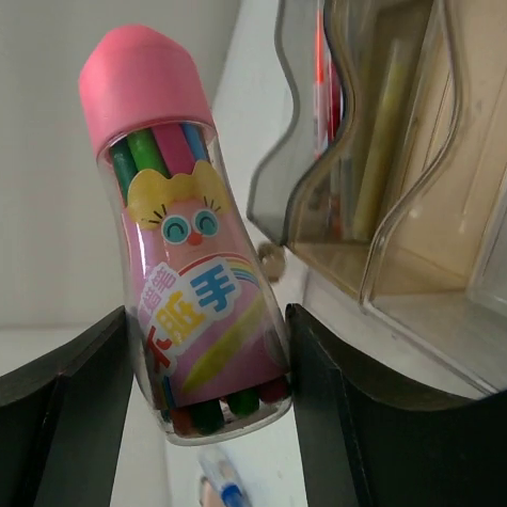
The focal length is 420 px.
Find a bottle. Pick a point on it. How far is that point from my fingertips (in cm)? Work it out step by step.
Where the fingertips would meet: at (212, 313), depth ≈ 14.9 cm
Bottle: at (209, 349), depth ≈ 11.4 cm
Forward = object depth - fingertip depth = 11.4 - 14.9 = -3.5 cm
Right of the fingertips ≈ 0.0 cm
Down from the fingertips ≈ 0.5 cm
Total distance = √(forward² + right² + down²) = √((-3.5)² + 0.0² + 0.5²) = 3.5 cm
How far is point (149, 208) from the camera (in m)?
0.124
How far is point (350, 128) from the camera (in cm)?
23.8
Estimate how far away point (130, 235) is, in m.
0.128
